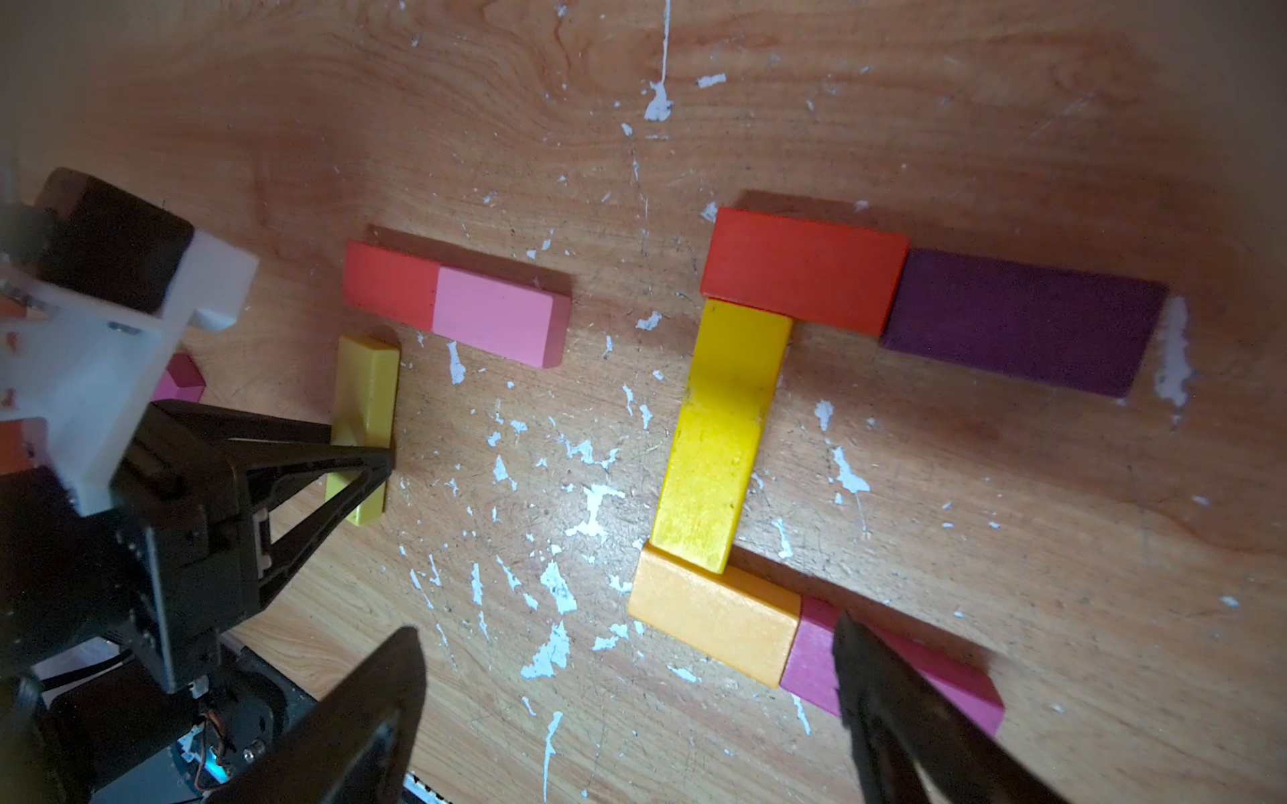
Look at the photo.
Which is closest to the camera between the yellow bar at (721, 431) and the red block at (389, 282)?
yellow bar
Between the orange block at (714, 608) and the red block at (389, 282), what's the distance? Give it in cm.
19.5
Work out how long the red-orange block at (802, 269) is. Give it in cm.
5.9
